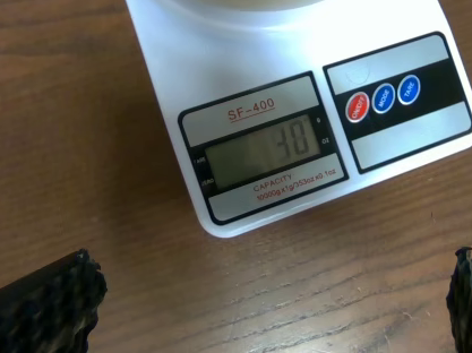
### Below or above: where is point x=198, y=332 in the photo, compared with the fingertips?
Point x=198, y=332 appears below the fingertips in the photo.

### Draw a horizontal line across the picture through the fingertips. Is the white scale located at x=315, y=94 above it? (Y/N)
Y.

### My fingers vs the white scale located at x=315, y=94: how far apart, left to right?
Probably 1.8 cm to the right.

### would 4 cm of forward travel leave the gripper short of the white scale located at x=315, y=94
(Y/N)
Y

